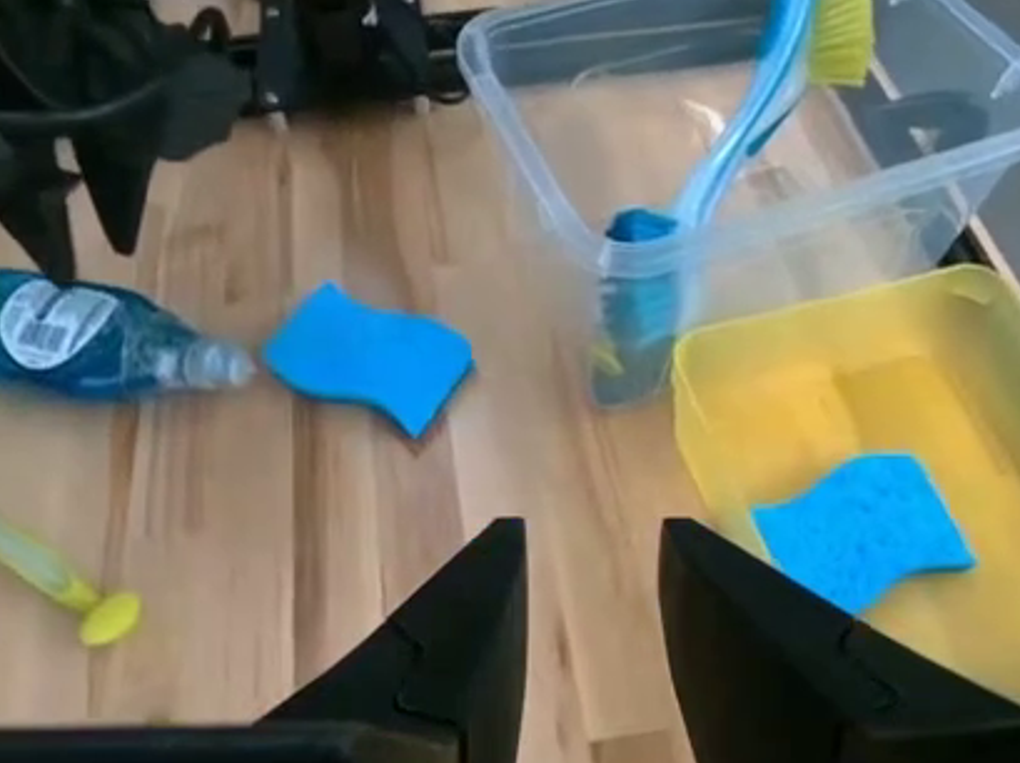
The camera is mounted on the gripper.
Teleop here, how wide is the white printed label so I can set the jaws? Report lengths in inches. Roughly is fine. 2 inches
